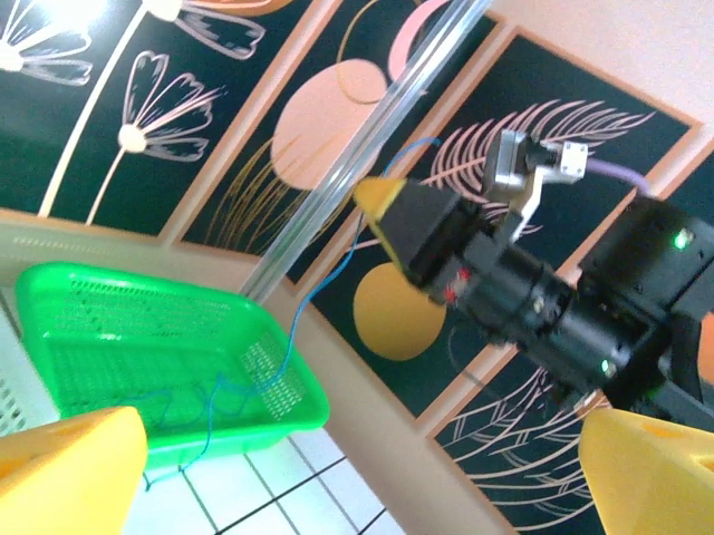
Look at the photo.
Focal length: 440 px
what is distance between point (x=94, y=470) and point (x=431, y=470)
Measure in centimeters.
about 74.8 centimeters
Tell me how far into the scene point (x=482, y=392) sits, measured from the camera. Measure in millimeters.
about 717 millimeters
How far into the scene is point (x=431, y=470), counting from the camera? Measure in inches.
about 29.1 inches
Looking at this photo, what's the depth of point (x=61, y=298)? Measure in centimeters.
about 51.4 centimeters
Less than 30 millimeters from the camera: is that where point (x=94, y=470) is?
no
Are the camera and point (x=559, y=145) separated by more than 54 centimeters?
no
